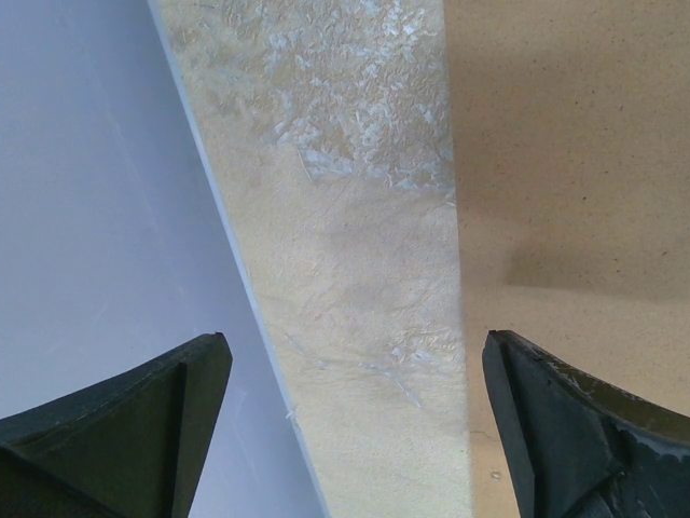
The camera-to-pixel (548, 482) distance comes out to 4 inches.
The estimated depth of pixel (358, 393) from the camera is 9 inches.
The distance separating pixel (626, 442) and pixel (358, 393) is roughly 7 inches.
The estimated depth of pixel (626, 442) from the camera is 3 inches.
